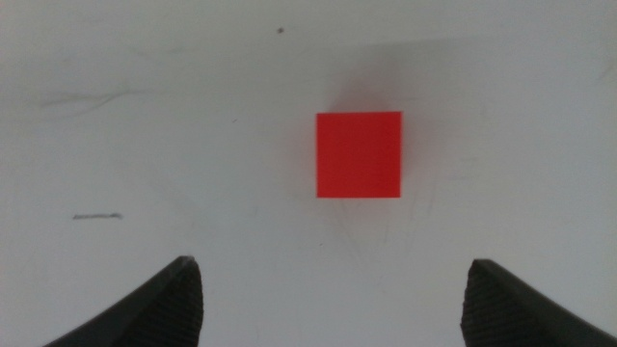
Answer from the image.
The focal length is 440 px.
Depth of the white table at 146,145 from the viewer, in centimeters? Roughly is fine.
Around 32 cm.

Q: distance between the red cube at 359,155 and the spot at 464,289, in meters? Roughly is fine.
Around 0.13 m.

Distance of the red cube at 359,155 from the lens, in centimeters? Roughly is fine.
Around 25 cm.

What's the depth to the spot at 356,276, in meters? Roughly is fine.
Around 0.31 m.

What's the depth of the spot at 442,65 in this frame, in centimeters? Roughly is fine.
Around 29 cm.

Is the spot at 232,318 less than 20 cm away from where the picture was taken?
No.

